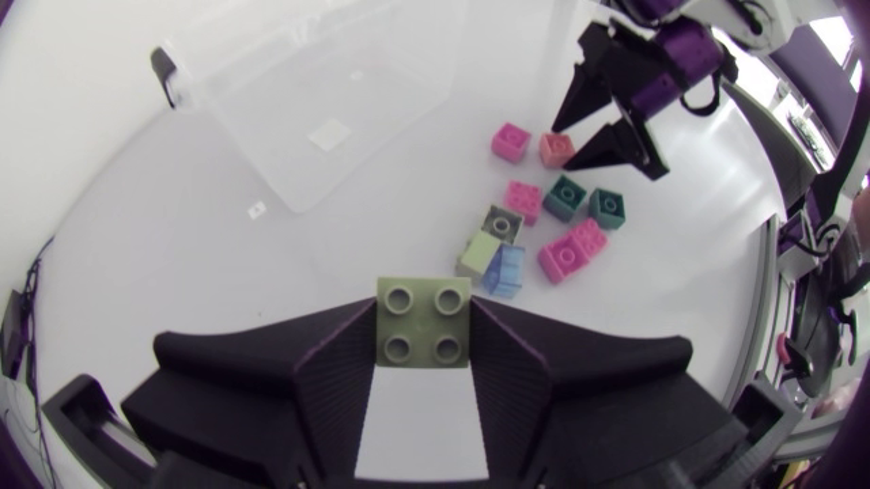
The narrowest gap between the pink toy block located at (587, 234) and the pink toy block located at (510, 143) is 8.8 cm.
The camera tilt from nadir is 25°.
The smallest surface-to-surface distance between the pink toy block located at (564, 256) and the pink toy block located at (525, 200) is 2.6 cm.
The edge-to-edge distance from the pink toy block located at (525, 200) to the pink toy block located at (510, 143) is 3.7 cm.
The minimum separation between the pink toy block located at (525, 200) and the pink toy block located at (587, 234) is 3.2 cm.
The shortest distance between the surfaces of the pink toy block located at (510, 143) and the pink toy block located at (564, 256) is 9.3 cm.
